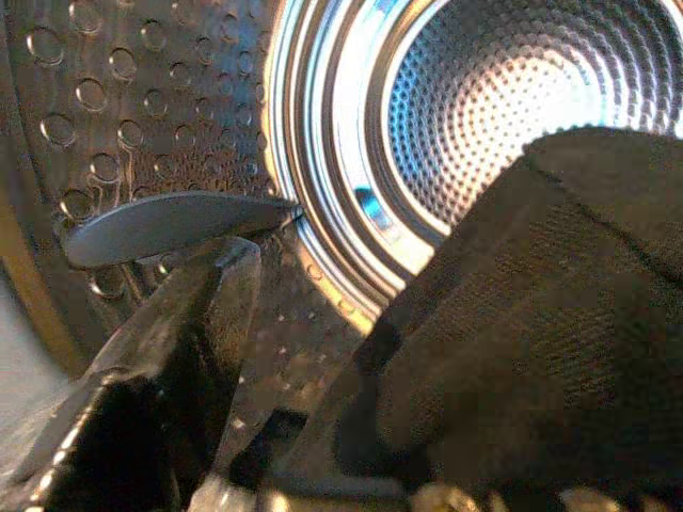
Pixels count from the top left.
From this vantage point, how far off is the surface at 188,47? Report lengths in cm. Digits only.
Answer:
39
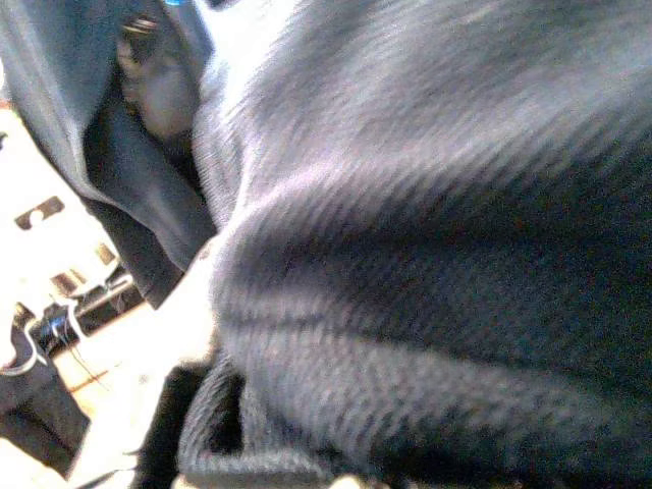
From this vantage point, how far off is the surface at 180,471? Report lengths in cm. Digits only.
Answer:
6
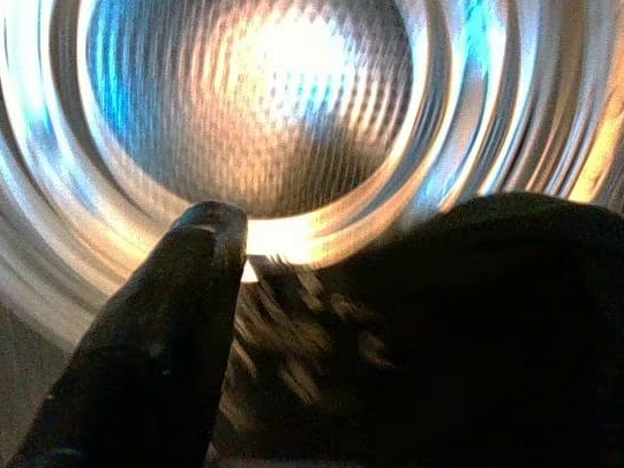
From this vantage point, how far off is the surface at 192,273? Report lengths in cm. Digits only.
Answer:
6
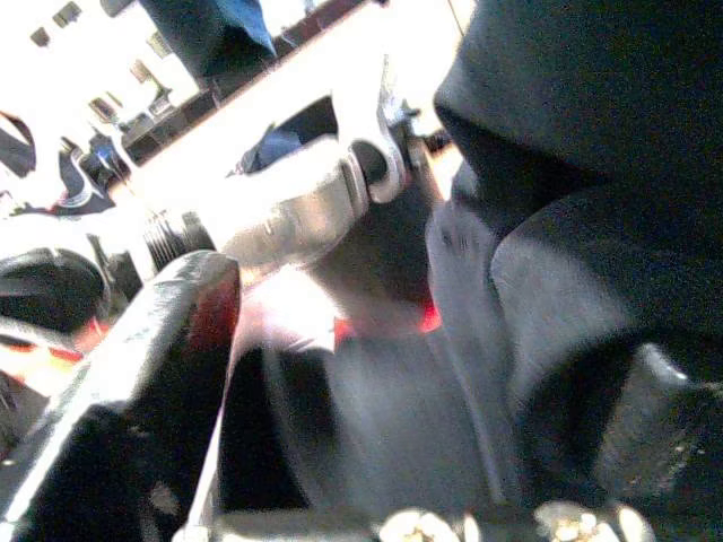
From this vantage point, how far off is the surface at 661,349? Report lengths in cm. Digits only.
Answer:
6
